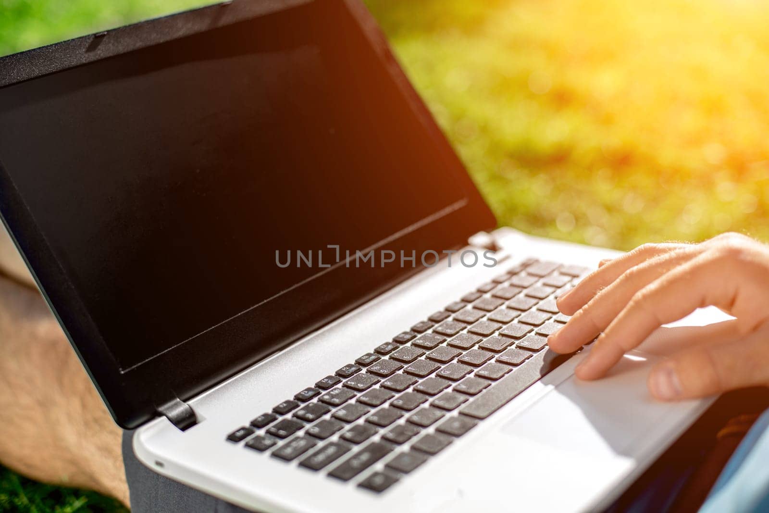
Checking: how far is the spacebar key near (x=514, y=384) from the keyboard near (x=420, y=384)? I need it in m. 0.05
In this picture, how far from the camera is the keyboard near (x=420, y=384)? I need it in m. 0.63
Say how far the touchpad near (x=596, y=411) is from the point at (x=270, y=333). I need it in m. 0.21
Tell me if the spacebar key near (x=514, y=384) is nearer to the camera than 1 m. yes
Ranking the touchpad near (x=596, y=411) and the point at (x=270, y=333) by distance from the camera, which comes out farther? point at (x=270, y=333)
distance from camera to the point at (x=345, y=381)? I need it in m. 0.64
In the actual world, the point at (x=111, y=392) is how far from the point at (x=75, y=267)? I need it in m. 0.07
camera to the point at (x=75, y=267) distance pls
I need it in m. 0.63
